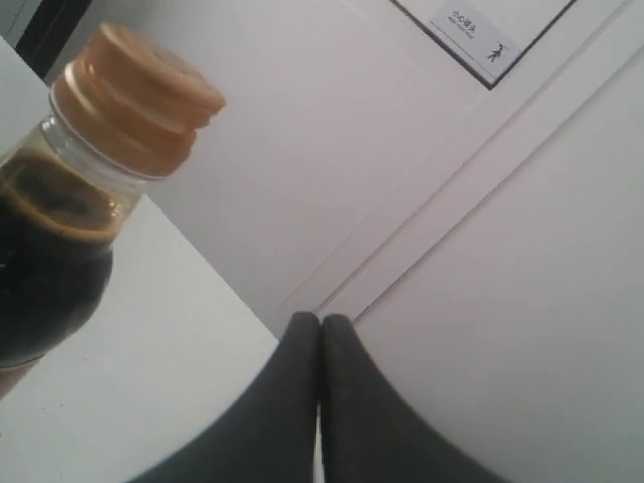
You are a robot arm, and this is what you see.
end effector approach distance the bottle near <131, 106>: 33mm
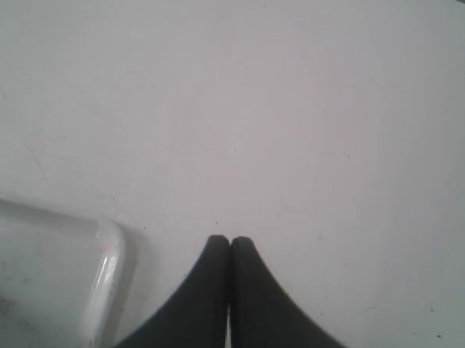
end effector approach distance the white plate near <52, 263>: 154mm
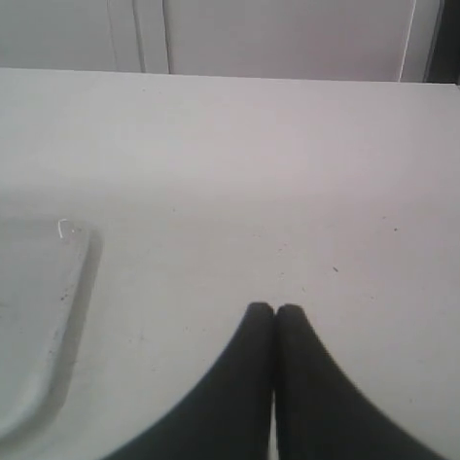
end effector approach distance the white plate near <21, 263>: 231mm
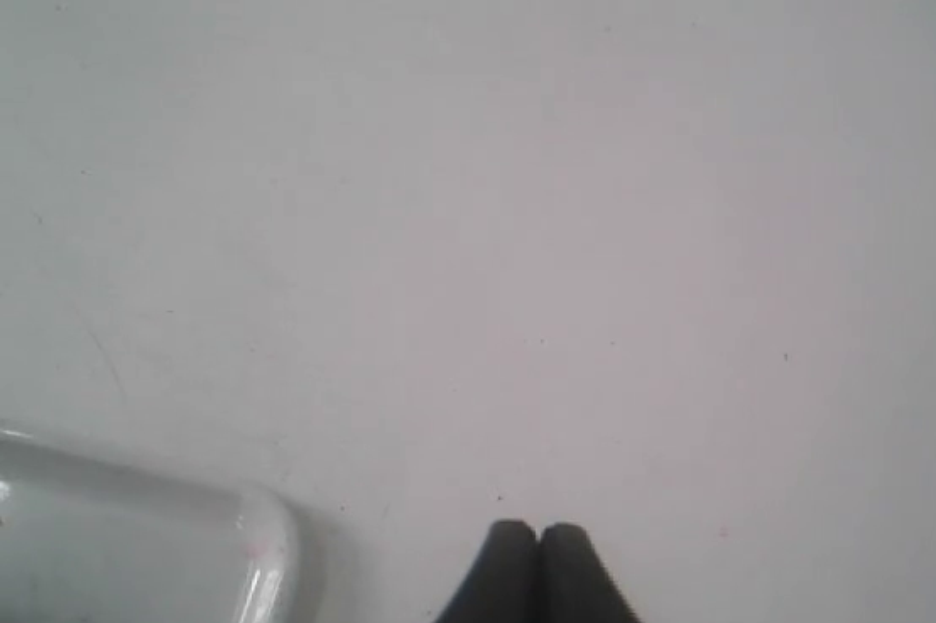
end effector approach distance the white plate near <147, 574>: 155mm
